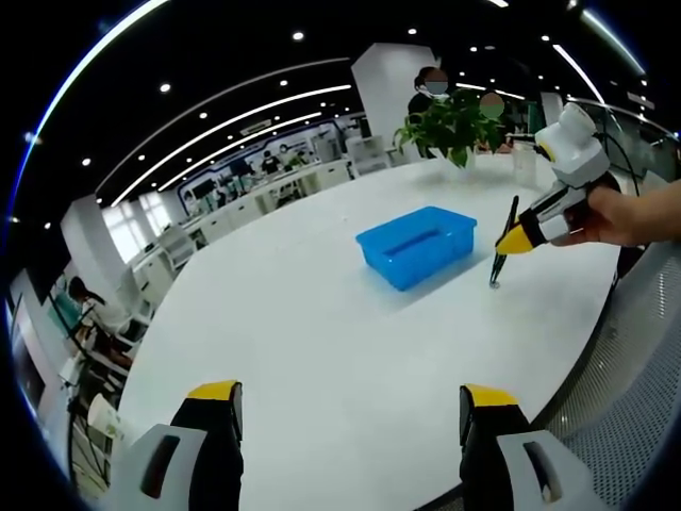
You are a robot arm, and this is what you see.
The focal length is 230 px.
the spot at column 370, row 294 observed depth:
32.0 cm
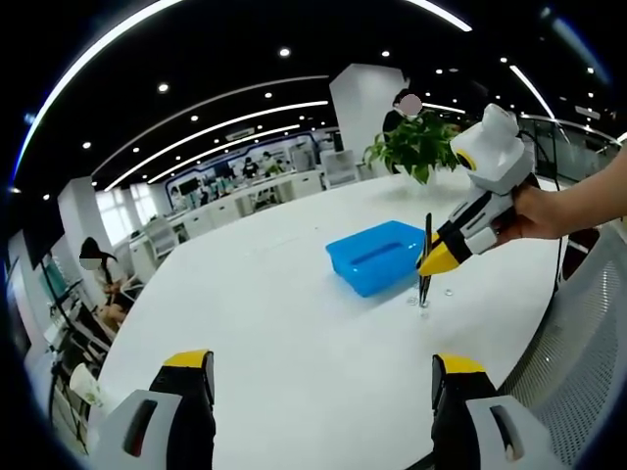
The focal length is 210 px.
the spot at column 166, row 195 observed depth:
440.1 cm
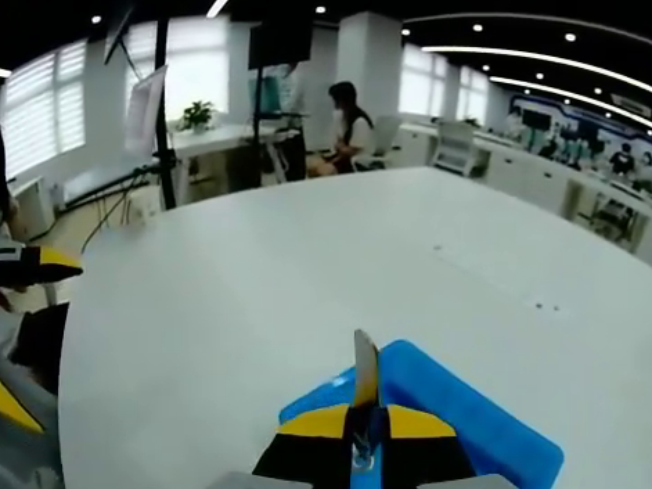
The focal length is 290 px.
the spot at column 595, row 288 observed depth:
36.1 cm
